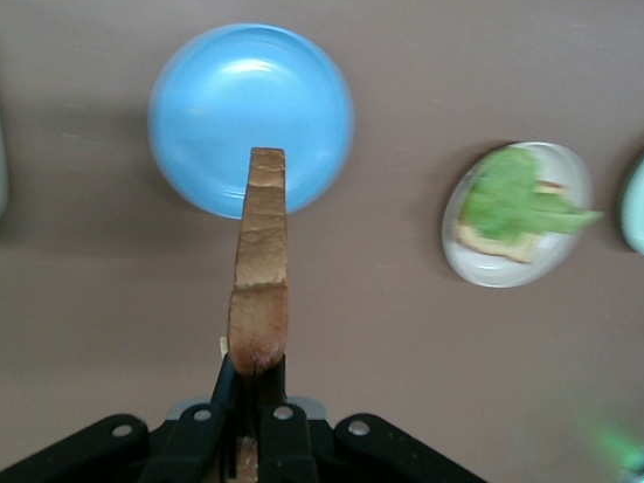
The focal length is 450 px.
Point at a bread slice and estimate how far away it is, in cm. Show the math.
Pixel: (261, 261)
Opposite edges: (235, 262), (286, 262)
Span in the image = 286 - 235 = 51 px
Real span ≈ 1.9 cm
Distance = focal length · real span / span in the image = 450 · 1.9 / 51 = 16.8 cm
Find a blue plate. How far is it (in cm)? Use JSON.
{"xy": [203, 116], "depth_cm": 46.2}
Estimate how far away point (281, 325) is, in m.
0.15
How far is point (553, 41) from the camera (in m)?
0.53
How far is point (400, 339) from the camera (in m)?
0.64
